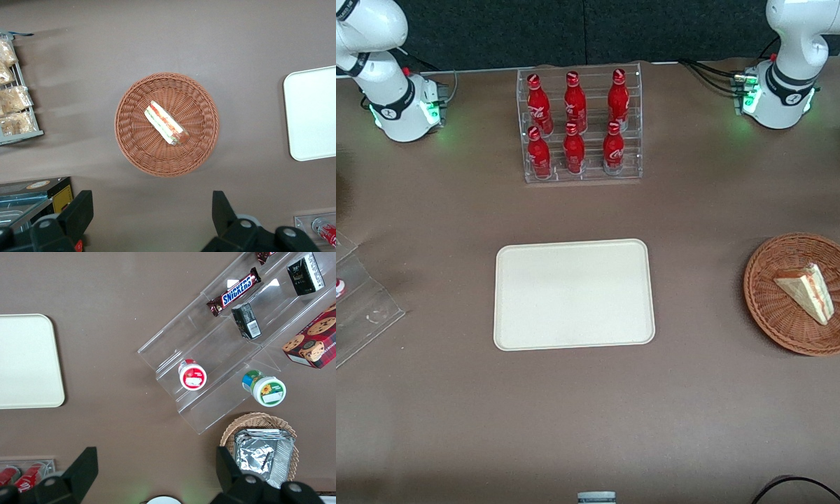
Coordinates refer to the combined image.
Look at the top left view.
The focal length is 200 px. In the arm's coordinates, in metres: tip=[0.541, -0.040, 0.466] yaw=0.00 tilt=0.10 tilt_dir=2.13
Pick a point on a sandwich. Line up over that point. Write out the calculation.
Sandwich: pixel (166, 124)
Where the gripper would land: (171, 139)
Offset right in the picture ≈ -0.012 m
Offset up in the picture ≈ 0.035 m
Picture right, in the arm's axes = (cos(yaw), sin(yaw)) = (cos(0.00), sin(0.00)) = (1.000, 0.000)
Picture up, in the arm's axes = (-sin(yaw), cos(yaw)) = (0.000, 1.000)
Move = offset right × picture right + offset up × picture up = -0.012 × (1.000, 0.000) + 0.035 × (0.000, 1.000) = (-0.012, 0.035) m
Goal = tip + move = (0.541, -0.040) + (-0.012, 0.035) = (0.529, -0.005) m
Distance to move = √((-0.012)² + 0.035²) = 0.037 m
Lined up before the move (within 0.02 m)? 0.037 ≥ 0.02, so no
